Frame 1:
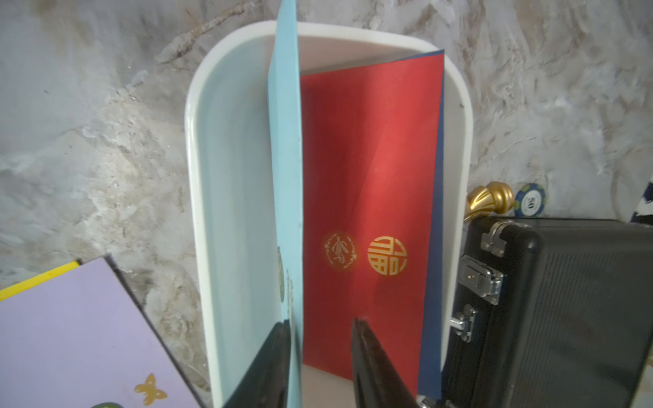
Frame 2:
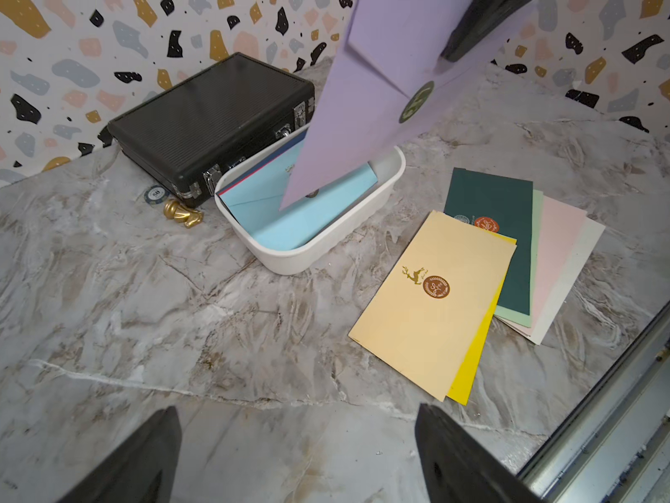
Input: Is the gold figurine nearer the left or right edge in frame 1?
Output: right
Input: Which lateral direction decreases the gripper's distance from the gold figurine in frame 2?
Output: left
